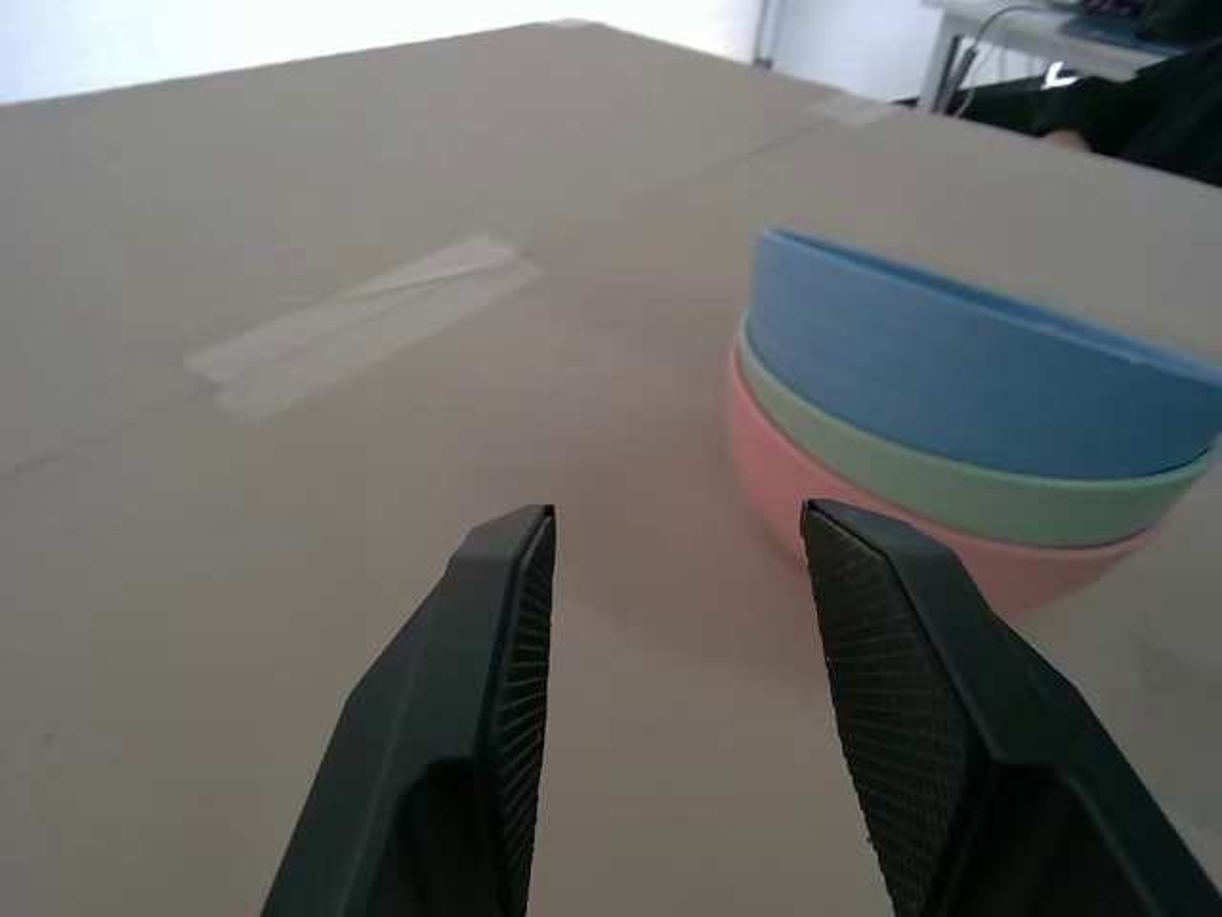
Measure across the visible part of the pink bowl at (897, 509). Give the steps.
Physical span ≈ 10.6 cm
Edges: (731, 439), (1080, 586)
Span in pixels = √((1080 - 731)² + (586 - 439)²) = 379 px
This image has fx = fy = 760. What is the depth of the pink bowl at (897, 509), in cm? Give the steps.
Distance from the camera = focal length × physical span / span in pixels = 760 × 10.6 / 379 = 21.3 cm
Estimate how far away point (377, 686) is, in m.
0.066
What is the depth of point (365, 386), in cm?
30.7
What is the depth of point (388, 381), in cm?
31.0
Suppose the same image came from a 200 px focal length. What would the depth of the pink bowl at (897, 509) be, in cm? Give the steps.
Distance from the camera = focal length × physical span / span in pixels = 200 × 10.6 / 379 = 5.6 cm
